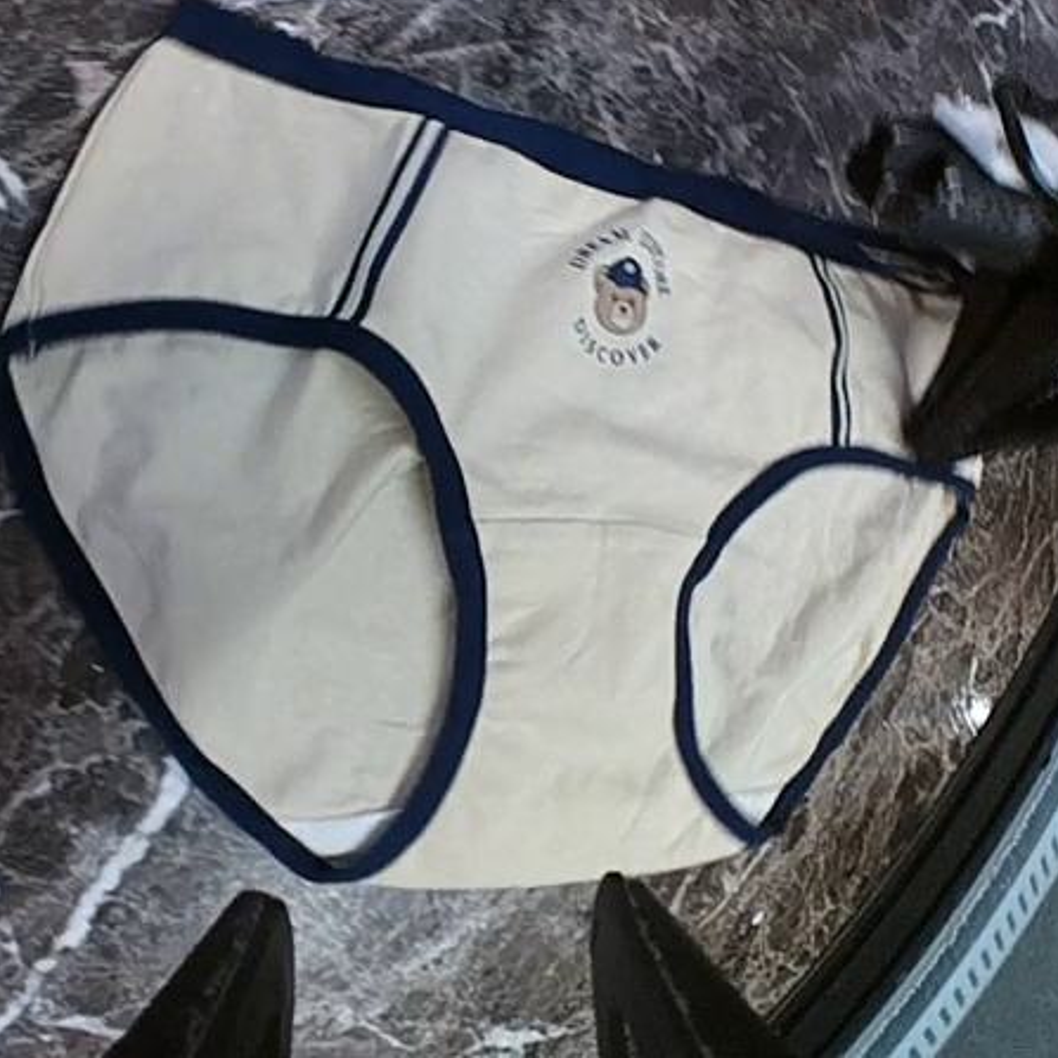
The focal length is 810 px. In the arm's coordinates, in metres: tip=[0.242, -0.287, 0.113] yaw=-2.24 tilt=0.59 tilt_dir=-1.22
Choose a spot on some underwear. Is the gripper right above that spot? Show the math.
Underwear: at (469, 479)
Spot straight below the gripper: (302, 751)
Error right in the image ≈ 0.043 m
Error up in the image ≈ 0.066 m
Image right, in the arm's axes = (cos(yaw), sin(yaw)) = (cos(-2.24), sin(-2.24)) = (-0.620, -0.784)
Image up, in the arm's axes = (-sin(yaw), cos(yaw)) = (0.784, -0.620)
Move = error right * image right + error up * image up = 0.043 * (-0.620, -0.784) + 0.066 * (0.784, -0.620) = (0.025, -0.075) m
New position = tip + move = (0.242, -0.287) + (0.025, -0.075) = (0.267, -0.362) m
Distance to move = sqrt(0.025^2 + (-0.075)^2) = 0.079 m
Lined up (within 0.02 m)? 0.079 >= 0.02, so no
